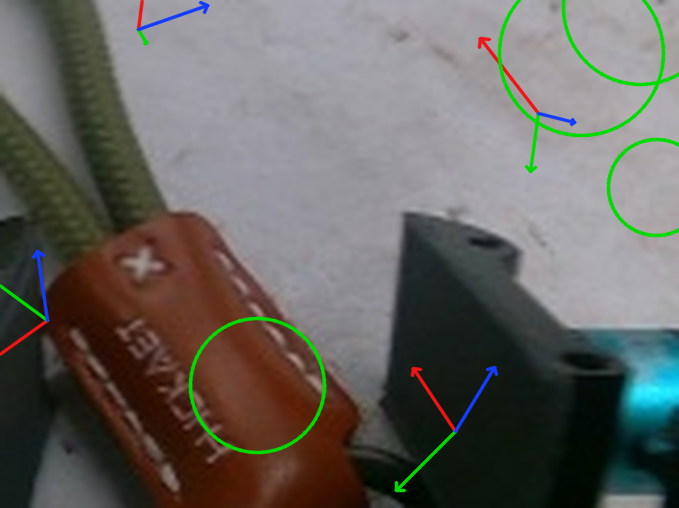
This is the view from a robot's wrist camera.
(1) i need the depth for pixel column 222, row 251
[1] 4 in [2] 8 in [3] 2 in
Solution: 1
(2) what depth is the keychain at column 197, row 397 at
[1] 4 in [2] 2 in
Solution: 1
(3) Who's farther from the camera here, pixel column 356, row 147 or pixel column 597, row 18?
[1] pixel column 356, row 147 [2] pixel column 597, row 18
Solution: 2
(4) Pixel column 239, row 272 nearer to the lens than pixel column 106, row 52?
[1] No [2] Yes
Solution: 2
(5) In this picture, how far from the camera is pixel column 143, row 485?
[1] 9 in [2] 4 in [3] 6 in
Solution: 2
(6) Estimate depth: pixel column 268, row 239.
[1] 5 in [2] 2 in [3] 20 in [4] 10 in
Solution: 1
